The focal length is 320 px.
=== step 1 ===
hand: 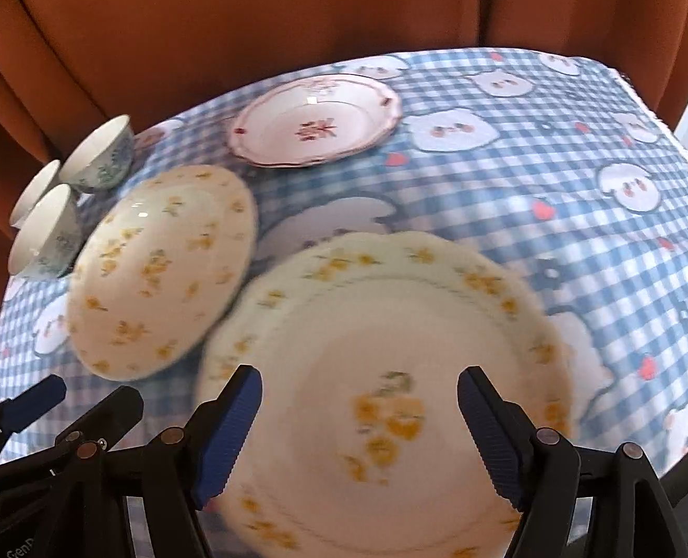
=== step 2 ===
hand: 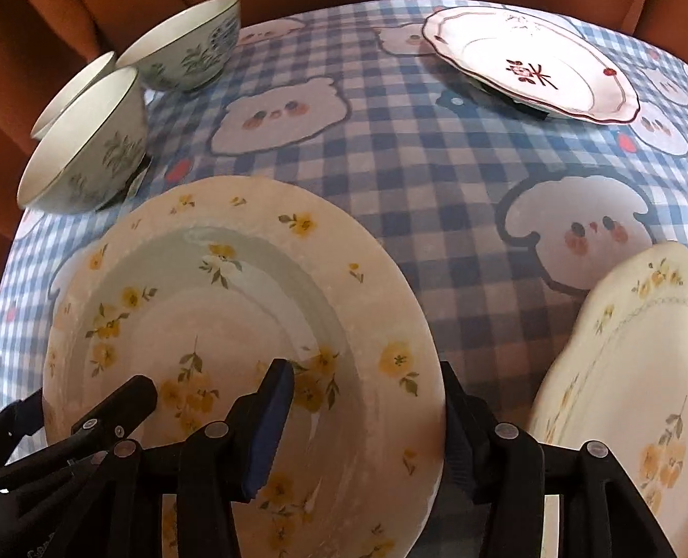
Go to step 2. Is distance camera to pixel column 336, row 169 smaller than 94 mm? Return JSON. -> {"estimate": false}
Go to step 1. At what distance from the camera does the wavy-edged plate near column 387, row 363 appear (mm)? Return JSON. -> {"estimate_mm": 184}
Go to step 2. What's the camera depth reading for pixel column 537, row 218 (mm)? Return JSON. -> {"estimate_mm": 143}
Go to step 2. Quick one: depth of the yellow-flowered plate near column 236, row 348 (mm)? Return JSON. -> {"estimate_mm": 130}
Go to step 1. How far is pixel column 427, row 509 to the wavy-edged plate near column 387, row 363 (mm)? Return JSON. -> {"estimate_mm": 91}
